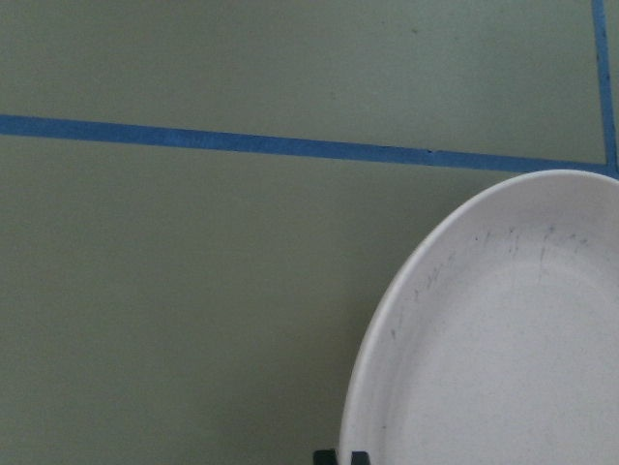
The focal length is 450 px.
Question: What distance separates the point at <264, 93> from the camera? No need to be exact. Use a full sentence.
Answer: From where the picture was taken, the point at <264, 93> is about 0.25 m away.

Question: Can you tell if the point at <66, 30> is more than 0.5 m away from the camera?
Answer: No.

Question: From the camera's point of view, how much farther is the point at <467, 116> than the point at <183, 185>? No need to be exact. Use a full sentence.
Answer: Measured from the camera, the point at <467, 116> sits behind the point at <183, 185> by 0.05 m.

